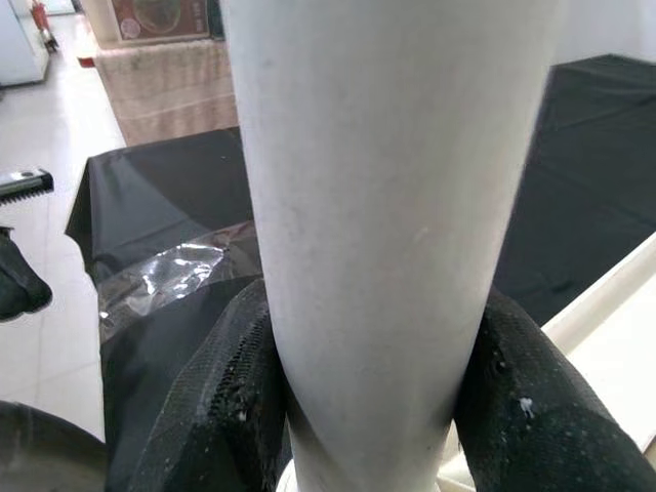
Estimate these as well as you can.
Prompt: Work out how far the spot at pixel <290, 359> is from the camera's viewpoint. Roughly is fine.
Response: Around 0.06 m.

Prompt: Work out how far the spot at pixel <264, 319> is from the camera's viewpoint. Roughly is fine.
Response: Around 0.07 m.

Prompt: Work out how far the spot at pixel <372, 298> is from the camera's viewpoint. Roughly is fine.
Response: Around 0.05 m.

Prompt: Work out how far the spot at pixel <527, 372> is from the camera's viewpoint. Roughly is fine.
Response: Around 0.06 m.

